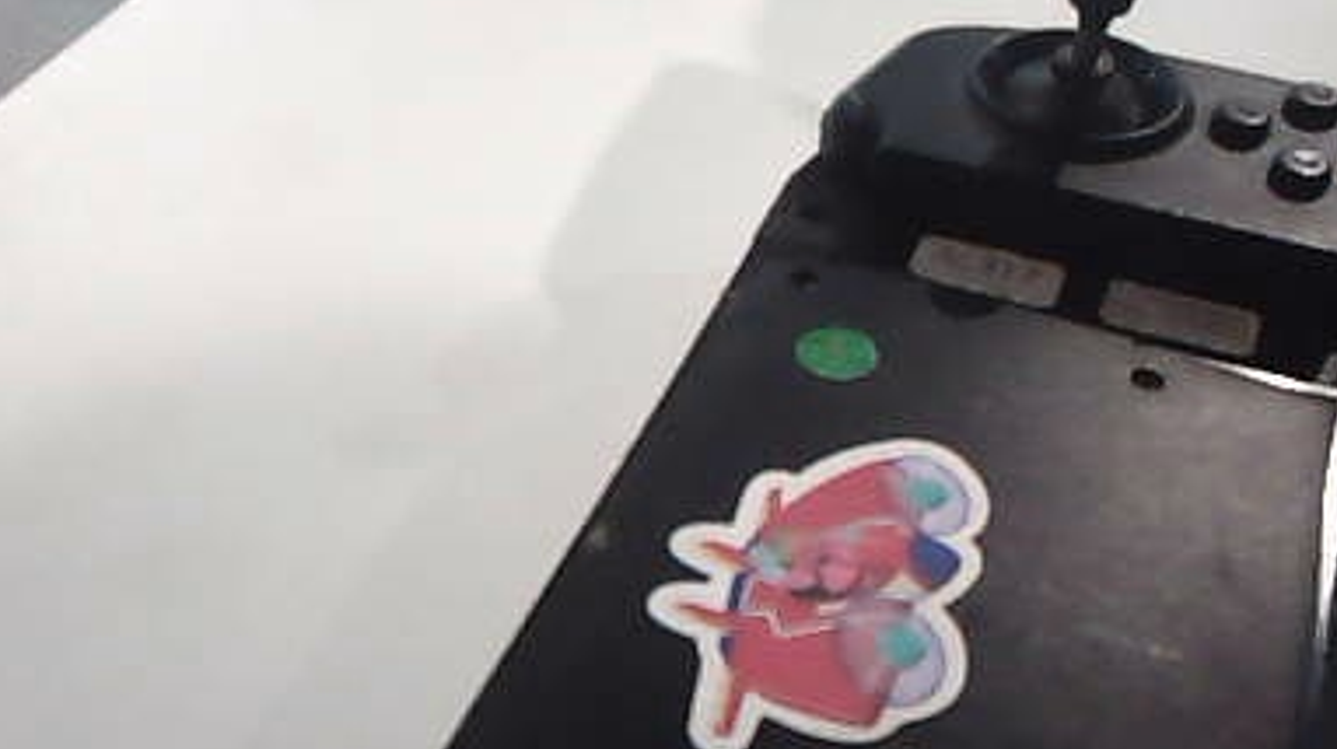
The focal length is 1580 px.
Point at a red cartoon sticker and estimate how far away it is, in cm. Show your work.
Pixel: (820, 621)
Opposite edges: (653, 613), (970, 582)
Span in pixels = √((970 - 653)² + (613 - 582)²) = 319 px
Physical span ≈ 3.4 cm
Depth = focal length · physical span / span in pixels = 1580 · 3.4 / 319 = 16.8 cm
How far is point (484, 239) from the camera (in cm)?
24.7
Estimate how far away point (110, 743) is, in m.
0.173
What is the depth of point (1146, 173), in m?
0.215
